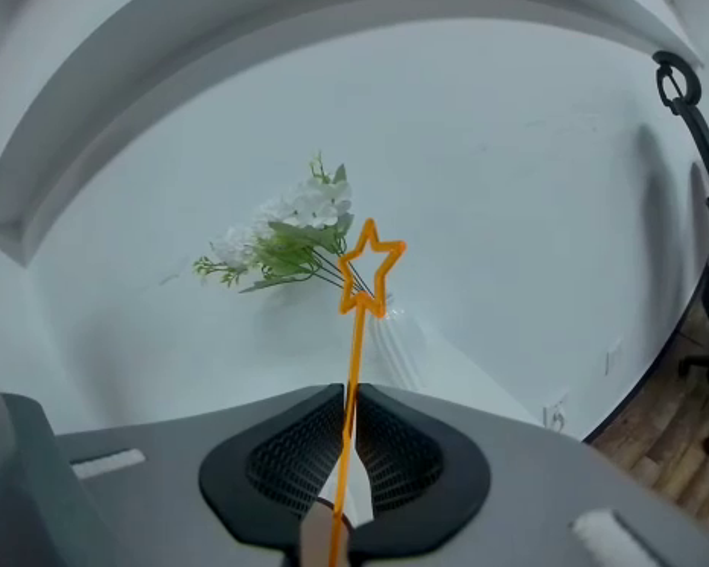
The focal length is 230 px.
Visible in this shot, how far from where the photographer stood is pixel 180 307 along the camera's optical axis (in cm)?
35.6

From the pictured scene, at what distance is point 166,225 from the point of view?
1.085 feet

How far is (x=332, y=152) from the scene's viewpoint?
33.3 cm

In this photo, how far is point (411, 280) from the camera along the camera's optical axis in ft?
1.229

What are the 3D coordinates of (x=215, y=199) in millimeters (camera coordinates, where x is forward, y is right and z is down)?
(332, -231, -138)

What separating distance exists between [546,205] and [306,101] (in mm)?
494

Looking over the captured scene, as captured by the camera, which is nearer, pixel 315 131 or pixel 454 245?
pixel 315 131

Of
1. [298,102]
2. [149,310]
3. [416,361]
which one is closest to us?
[416,361]

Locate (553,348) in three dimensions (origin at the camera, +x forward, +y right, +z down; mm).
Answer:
(425, 454, 153)

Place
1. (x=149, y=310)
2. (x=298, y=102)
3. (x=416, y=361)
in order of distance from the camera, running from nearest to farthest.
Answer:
(x=416, y=361) → (x=298, y=102) → (x=149, y=310)

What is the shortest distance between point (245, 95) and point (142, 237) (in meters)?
0.321

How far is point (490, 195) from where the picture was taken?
0.361 meters

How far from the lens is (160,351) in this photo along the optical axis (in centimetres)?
36.7

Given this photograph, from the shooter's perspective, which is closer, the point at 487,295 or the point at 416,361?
the point at 416,361

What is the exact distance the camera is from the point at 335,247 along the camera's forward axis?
0.252 m

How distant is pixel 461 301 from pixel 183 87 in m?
0.661

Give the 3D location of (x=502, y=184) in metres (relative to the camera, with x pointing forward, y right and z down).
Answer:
(0.359, 0.272, -0.178)

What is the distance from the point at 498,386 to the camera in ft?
1.395

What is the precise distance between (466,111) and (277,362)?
56.6 centimetres

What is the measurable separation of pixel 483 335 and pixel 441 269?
15.7cm

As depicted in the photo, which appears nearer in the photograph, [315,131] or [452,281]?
[315,131]

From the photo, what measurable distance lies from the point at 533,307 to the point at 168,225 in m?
0.714

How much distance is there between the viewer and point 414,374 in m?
0.272
